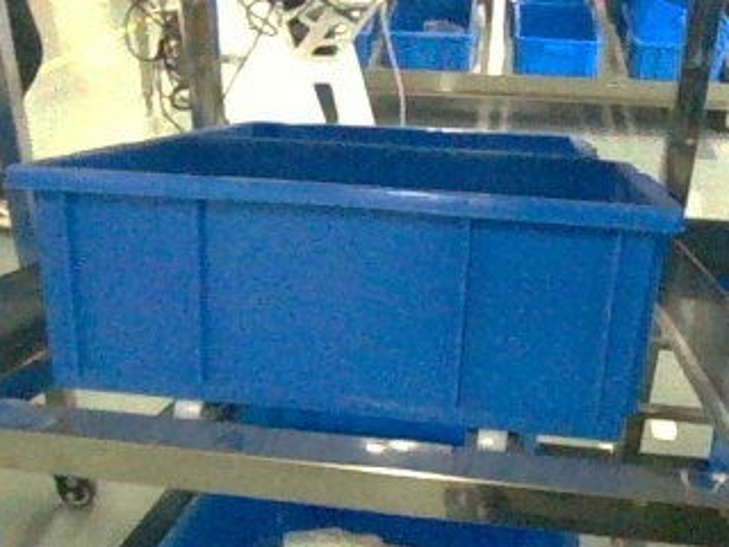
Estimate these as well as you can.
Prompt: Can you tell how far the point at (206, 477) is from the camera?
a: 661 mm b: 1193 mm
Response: a

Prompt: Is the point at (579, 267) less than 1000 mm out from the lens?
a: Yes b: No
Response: a

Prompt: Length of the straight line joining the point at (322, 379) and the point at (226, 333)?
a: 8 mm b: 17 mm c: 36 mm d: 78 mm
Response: d

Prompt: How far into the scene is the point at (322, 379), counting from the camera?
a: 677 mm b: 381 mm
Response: a

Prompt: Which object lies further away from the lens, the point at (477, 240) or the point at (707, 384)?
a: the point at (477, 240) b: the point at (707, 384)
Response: b

